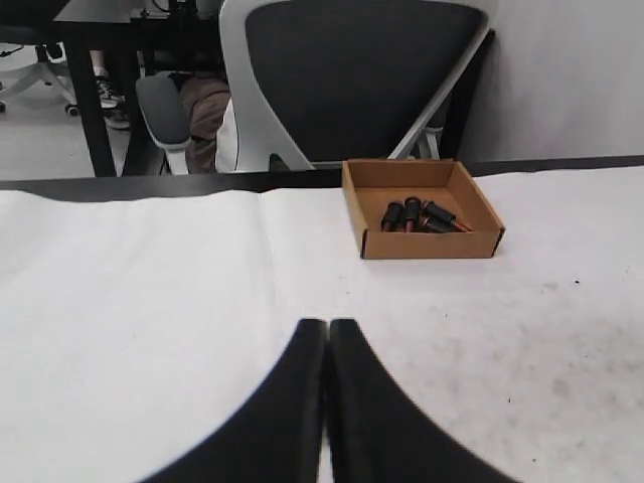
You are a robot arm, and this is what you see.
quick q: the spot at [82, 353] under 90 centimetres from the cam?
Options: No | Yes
Yes
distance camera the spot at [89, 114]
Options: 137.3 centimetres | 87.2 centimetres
137.3 centimetres
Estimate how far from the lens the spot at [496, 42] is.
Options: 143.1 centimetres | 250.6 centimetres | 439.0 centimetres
143.1 centimetres
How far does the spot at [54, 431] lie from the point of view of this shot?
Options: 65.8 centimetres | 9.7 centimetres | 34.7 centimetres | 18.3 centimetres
34.7 centimetres
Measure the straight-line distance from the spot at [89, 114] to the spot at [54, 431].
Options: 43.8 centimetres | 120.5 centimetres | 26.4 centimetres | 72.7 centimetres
120.5 centimetres
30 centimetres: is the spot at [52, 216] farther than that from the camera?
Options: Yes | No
Yes
